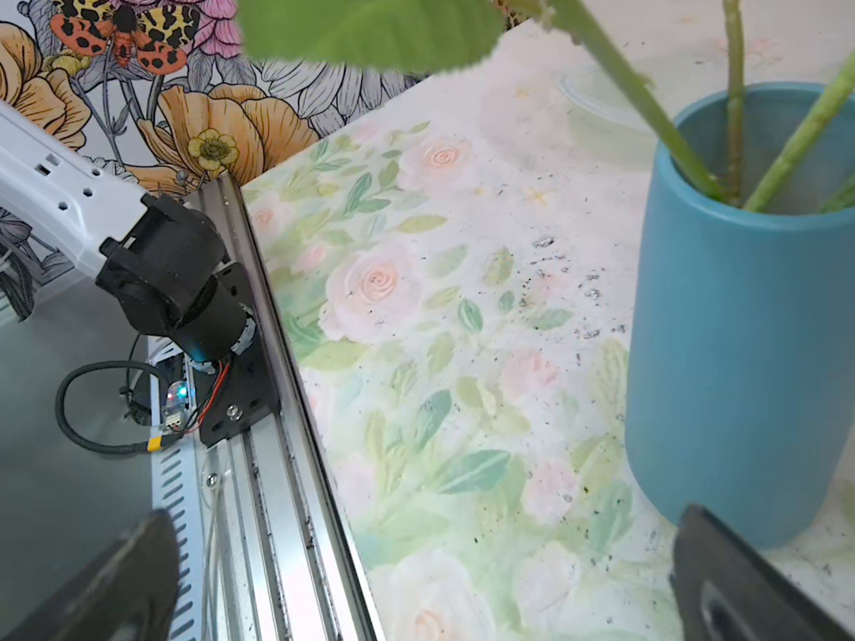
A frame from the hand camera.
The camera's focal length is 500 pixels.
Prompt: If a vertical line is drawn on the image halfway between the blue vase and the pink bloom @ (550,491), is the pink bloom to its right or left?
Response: left

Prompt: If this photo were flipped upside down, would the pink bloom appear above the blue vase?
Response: yes

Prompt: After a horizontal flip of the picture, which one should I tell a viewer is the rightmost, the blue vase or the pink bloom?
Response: the pink bloom

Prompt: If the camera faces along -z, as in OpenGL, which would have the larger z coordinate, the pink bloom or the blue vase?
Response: the blue vase

